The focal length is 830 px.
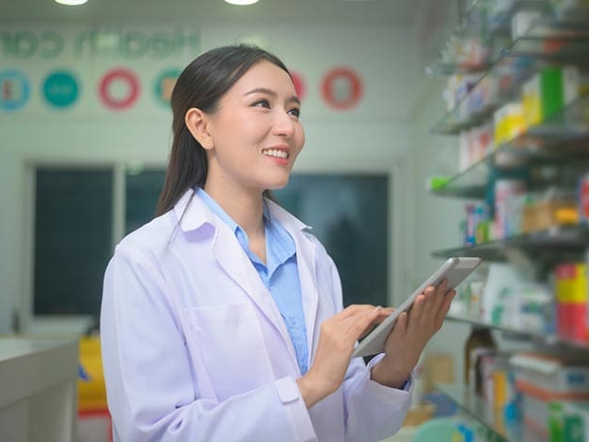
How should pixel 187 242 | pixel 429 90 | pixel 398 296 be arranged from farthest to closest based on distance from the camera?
pixel 398 296
pixel 429 90
pixel 187 242

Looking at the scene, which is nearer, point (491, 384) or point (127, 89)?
point (491, 384)

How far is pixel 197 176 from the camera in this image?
6.14 feet

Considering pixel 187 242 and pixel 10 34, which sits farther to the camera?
pixel 10 34

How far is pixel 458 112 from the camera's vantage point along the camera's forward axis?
2.39 meters

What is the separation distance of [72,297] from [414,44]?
3.58 metres

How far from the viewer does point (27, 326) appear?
7.04 metres

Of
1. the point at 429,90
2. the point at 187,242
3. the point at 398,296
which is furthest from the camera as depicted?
the point at 398,296

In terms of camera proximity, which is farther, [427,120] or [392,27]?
[392,27]

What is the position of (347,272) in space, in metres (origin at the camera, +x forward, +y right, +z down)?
(7.06, 0.45, 0.44)

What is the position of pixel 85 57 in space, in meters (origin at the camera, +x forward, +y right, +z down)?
(7.04, -1.78, -1.39)

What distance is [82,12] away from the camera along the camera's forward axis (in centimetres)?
687

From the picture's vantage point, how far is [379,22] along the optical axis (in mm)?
6999

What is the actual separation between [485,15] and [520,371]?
0.89 metres

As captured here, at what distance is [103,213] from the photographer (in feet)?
23.1

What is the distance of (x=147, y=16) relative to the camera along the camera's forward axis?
6996 millimetres

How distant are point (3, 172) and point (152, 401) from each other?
5.99 meters

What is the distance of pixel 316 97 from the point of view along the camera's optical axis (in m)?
7.07

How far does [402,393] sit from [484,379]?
0.42 meters

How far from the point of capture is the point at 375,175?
7.11m

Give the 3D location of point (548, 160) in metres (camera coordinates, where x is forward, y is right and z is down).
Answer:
(1.46, 0.45, -0.11)

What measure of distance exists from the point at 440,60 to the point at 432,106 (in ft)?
11.0

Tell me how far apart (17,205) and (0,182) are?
0.26 metres
